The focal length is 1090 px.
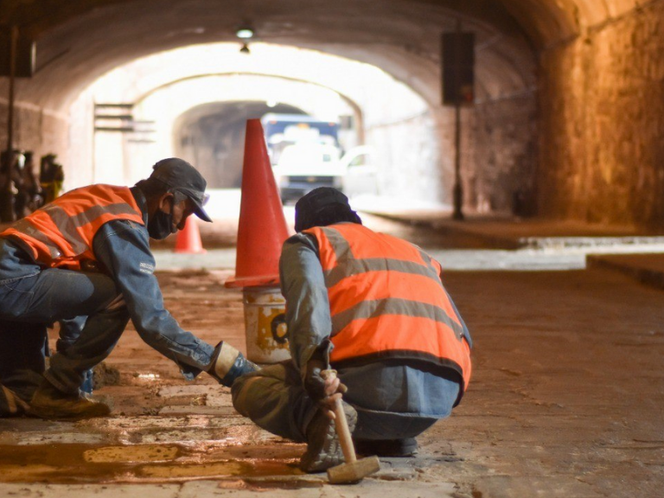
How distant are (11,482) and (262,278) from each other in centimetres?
210

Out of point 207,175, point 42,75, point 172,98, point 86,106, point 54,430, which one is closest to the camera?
point 54,430

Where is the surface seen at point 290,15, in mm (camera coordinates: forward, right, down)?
(22209, -838, -4752)

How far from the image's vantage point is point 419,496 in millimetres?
3346

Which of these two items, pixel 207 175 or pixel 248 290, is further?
pixel 207 175

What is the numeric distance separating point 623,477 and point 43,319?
2.24m

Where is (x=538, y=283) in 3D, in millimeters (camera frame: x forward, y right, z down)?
(9881, 1864, 309)

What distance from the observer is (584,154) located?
16.9 meters

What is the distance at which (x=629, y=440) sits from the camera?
4142 millimetres

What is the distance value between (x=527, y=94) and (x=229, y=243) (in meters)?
8.00

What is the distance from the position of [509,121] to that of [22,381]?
18.1 metres

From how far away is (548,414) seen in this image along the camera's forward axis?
4.58 meters

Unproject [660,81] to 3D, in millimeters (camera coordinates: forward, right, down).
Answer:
(14018, 4201, -2142)

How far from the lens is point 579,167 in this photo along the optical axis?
673 inches

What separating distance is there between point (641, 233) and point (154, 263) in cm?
1108

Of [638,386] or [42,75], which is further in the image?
[42,75]

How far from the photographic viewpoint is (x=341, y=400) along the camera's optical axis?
345 centimetres

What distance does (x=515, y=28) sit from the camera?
19.5 metres

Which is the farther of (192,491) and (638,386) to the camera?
(638,386)

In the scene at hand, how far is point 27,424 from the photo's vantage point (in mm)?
4264

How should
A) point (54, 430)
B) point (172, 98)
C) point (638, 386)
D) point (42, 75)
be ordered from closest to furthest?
point (54, 430), point (638, 386), point (42, 75), point (172, 98)

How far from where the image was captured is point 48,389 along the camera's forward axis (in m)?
4.31

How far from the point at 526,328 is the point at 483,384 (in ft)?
6.51
